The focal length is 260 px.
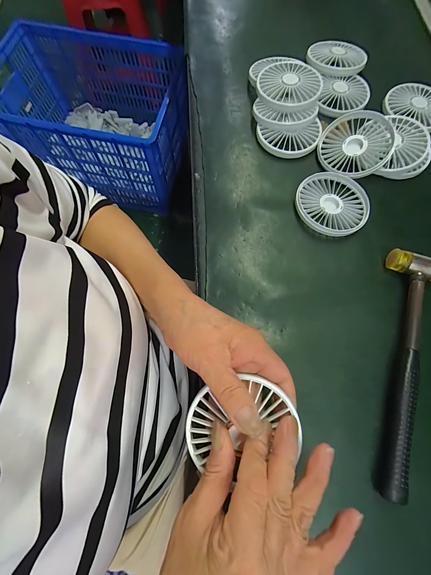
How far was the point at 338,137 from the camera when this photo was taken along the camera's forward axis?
1.163ft

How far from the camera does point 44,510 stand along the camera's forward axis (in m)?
0.138

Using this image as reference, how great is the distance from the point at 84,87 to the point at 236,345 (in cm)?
135.6

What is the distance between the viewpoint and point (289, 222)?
326mm

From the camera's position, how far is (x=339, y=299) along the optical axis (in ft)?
0.928

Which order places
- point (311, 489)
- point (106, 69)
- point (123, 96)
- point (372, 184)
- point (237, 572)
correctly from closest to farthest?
point (237, 572) → point (311, 489) → point (372, 184) → point (106, 69) → point (123, 96)

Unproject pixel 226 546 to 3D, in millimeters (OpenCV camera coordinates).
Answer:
(6, 144, 144)

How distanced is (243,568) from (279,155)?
40.4 centimetres

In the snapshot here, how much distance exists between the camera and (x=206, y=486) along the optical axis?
173 mm

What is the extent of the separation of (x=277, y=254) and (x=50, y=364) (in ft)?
0.813

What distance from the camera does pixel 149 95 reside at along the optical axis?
3.546 feet

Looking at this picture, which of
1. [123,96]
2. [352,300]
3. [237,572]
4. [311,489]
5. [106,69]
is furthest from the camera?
[123,96]

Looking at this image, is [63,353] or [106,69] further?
[106,69]

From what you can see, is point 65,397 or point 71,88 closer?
point 65,397

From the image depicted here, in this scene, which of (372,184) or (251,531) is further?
(372,184)

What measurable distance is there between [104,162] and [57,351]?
0.945 metres

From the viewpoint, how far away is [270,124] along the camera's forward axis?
1.157 feet

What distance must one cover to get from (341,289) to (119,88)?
1.235 metres

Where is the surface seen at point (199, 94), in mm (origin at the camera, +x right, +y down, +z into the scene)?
(-25, -289, 389)

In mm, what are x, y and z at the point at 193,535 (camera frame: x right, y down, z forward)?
(-13, 151, 158)

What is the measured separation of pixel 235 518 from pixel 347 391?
17.1 centimetres

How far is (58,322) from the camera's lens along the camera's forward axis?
0.163m

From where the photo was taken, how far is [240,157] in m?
0.360
